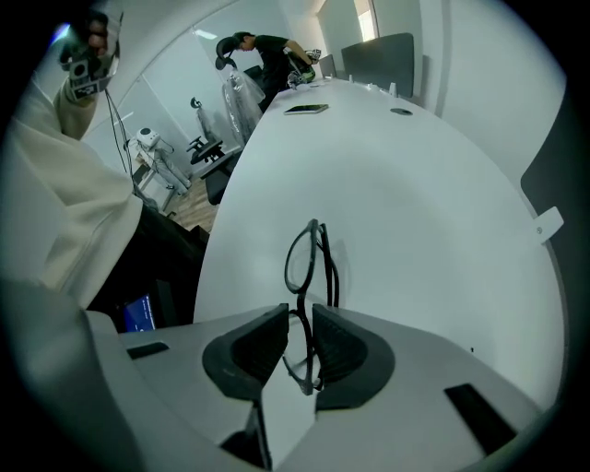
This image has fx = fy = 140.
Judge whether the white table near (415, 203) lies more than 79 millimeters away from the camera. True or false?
True.
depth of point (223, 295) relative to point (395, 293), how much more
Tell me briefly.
I'd say 50 millimeters.
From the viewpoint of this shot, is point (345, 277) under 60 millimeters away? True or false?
False.
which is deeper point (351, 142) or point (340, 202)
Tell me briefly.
The farther one is point (351, 142).
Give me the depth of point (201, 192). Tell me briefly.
2071 millimeters.
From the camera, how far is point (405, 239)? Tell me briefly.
About 127 millimeters.
